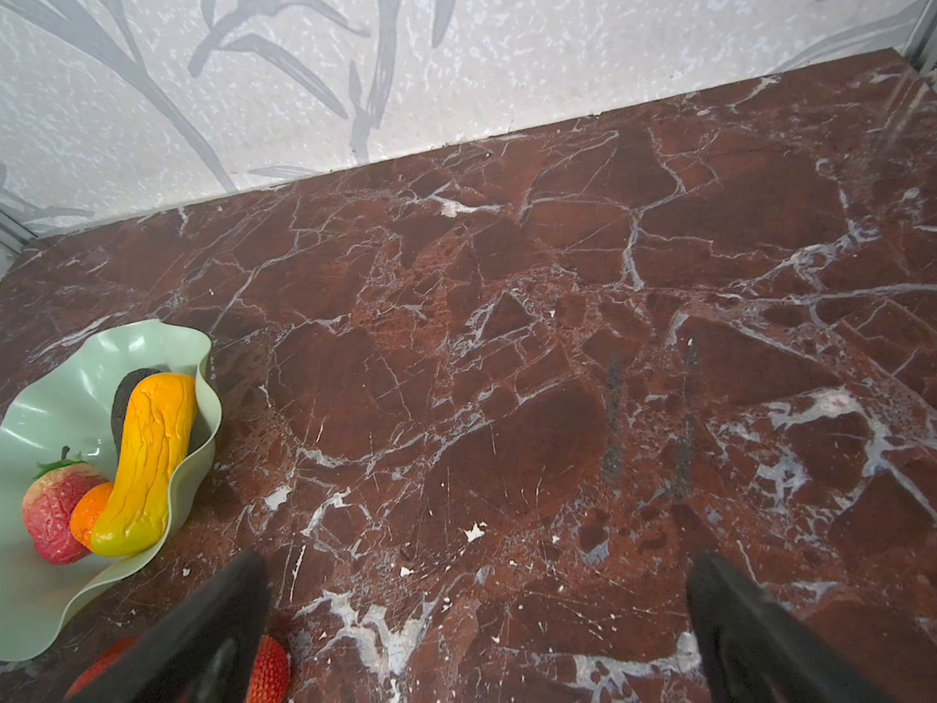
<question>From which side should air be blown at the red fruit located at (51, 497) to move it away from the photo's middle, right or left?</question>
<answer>right</answer>
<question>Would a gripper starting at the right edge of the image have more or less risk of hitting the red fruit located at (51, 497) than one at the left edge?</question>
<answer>less</answer>
